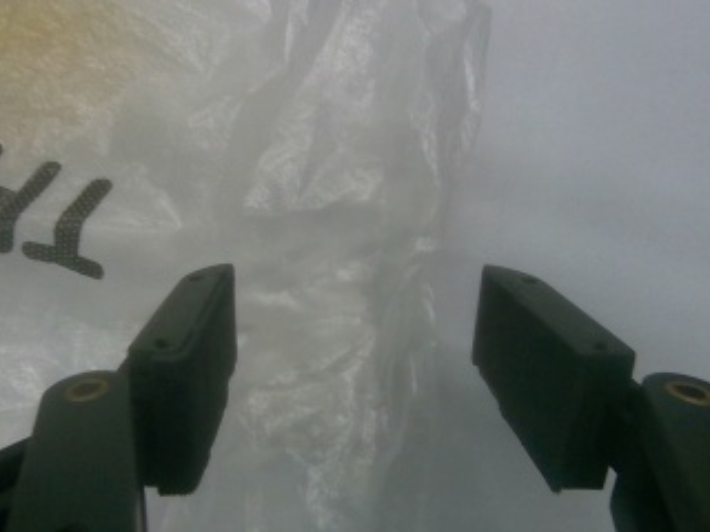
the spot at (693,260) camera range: 6.0 in
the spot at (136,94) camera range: 6.4 in
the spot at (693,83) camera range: 7.1 in
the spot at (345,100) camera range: 6.5 in
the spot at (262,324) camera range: 4.9 in
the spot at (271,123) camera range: 6.3 in
